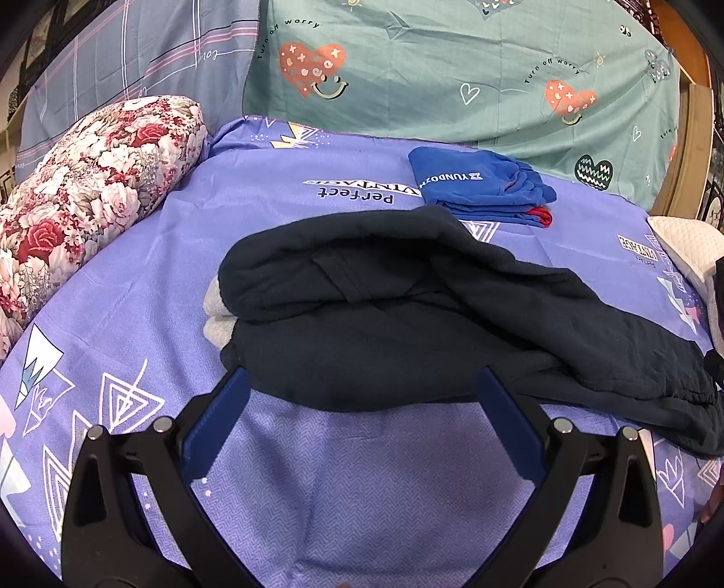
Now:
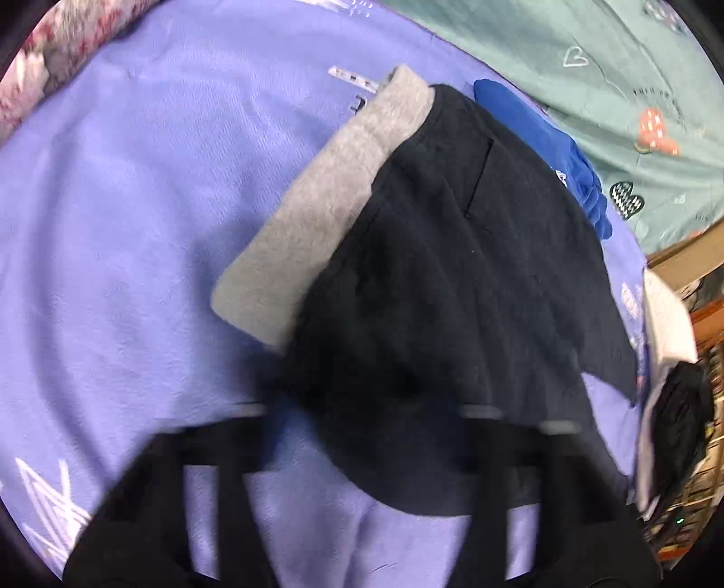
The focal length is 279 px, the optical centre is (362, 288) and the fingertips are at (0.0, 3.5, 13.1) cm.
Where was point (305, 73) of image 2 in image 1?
[291, 186]
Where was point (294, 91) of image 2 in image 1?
[288, 196]
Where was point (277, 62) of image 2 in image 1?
[275, 185]
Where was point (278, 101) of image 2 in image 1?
[280, 203]
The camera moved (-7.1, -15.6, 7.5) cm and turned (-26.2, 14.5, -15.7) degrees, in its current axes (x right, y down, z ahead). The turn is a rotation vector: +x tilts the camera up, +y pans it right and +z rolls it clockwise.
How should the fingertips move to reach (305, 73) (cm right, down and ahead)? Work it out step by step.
Match in image 1: (291, 186)
Lens distortion: too large to triangulate
Depth ≈ 16.1 cm
Right of the camera ≈ -4.3 cm
Down from the camera ≈ -16.3 cm
From the fingertips = (right, down, depth) - fingertips = (-4.3, -16.3, 16.1) - (0.0, 3.5, 13.1) = (-4.3, -19.8, 3.0) cm
If I closed now, would that point be between the fingertips? no
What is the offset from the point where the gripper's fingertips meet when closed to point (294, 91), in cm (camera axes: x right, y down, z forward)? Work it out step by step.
Match in image 1: (288, 196)
Lens distortion: too large to triangulate
Depth ≈ 15.5 cm
Right of the camera ≈ -4.7 cm
Down from the camera ≈ -13.7 cm
From the fingertips = (right, down, depth) - fingertips = (-4.7, -13.7, 15.5) - (0.0, 3.5, 13.1) = (-4.7, -17.2, 2.4) cm
If I closed now, would that point be between the fingertips? no
